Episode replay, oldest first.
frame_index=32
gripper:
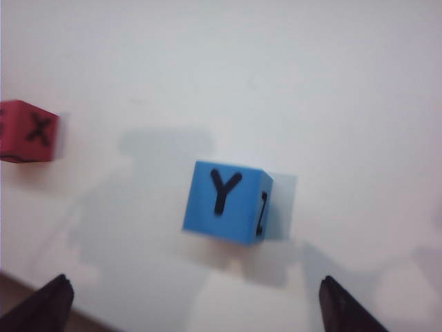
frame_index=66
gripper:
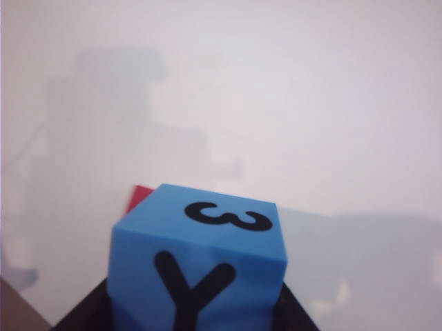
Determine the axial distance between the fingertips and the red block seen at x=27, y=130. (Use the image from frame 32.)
21.4 cm
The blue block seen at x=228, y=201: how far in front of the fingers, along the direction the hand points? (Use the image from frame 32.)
10.9 cm
